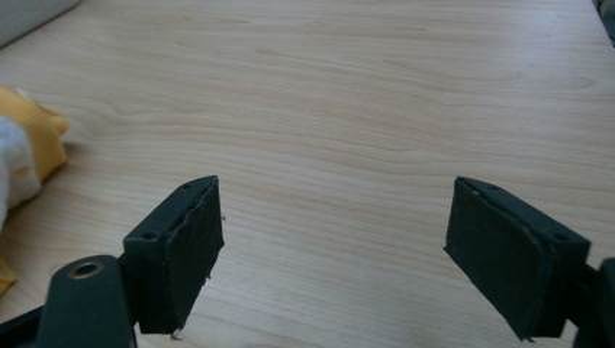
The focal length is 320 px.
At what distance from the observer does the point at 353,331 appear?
5.10 inches

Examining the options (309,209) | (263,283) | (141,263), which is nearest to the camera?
(141,263)

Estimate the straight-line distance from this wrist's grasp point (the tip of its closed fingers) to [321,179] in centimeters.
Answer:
7.1

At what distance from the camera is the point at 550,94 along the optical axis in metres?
0.208

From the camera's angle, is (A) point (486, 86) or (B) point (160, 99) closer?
(A) point (486, 86)

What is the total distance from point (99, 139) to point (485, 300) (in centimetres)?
25.9

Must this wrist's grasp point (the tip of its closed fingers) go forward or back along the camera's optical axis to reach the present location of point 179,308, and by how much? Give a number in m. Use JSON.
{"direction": "back", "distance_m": 0.044}

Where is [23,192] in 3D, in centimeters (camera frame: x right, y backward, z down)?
(-16.6, -18.4, 1.1)

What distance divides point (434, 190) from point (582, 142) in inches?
3.69

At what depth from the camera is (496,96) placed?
0.213 meters

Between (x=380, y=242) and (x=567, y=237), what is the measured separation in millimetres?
95

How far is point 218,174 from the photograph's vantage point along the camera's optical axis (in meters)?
0.195

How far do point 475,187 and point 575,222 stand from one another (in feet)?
0.350

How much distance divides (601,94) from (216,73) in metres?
0.278

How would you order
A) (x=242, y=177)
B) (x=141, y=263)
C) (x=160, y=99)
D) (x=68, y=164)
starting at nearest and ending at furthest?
(x=141, y=263)
(x=242, y=177)
(x=68, y=164)
(x=160, y=99)

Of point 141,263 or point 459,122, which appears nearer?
point 141,263

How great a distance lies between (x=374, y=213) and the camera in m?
0.164

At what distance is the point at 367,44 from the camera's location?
274mm

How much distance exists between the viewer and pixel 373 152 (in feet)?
0.629

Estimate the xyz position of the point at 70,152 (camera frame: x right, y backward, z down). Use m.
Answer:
(-0.169, -0.223, -0.015)

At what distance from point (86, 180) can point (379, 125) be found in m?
0.194

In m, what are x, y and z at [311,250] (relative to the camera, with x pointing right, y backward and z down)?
(0.002, -0.155, 0.038)

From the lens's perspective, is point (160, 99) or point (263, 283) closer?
point (263, 283)

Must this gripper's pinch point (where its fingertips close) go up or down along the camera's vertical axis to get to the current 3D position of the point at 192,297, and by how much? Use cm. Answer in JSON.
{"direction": "down", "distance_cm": 2.3}

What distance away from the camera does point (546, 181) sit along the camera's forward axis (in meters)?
0.165

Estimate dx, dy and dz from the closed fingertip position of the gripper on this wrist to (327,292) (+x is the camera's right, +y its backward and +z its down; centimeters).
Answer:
(0.0, -2.9, 4.7)

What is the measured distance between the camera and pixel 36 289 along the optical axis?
0.517 feet
